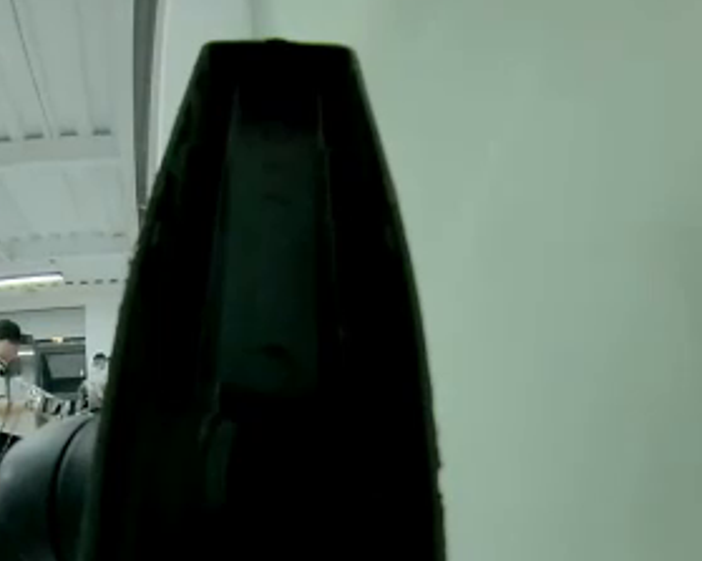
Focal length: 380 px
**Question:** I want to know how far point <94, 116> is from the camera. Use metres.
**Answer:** 2.37 meters.

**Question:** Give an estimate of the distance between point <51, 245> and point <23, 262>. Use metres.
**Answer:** 0.48 meters.

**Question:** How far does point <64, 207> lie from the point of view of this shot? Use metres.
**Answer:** 3.32 meters.

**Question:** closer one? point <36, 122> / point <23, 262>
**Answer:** Point <36, 122>.

